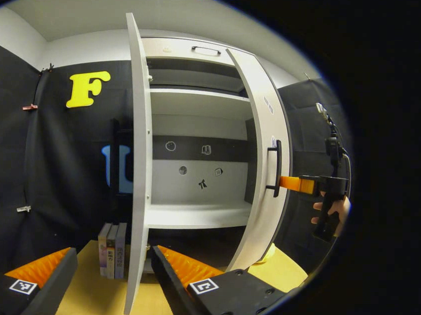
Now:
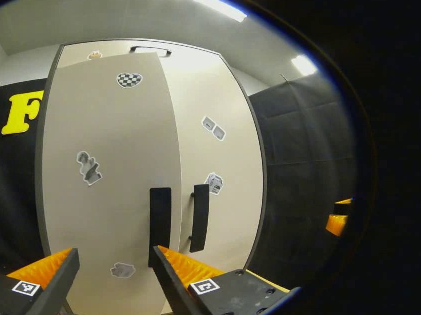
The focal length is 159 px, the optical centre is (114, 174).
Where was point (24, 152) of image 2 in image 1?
[88, 123]
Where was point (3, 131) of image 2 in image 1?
[67, 105]
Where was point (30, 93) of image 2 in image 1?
[90, 73]
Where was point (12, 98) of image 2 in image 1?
[72, 78]
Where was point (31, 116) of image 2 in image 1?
[94, 93]
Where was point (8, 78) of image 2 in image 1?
[58, 61]
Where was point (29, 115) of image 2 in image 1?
[93, 92]
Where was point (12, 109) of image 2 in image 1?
[74, 87]
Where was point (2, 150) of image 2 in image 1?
[66, 122]
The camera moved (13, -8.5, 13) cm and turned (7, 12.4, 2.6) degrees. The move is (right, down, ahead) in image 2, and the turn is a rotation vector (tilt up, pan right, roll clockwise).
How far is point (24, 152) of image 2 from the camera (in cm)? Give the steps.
Match in image 1: (88, 123)
Lens distortion: too large to triangulate
Estimated depth ~ 75.1 cm
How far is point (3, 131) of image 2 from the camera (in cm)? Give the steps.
Match in image 1: (67, 105)
Lens distortion: too large to triangulate
Estimated depth ~ 72.7 cm
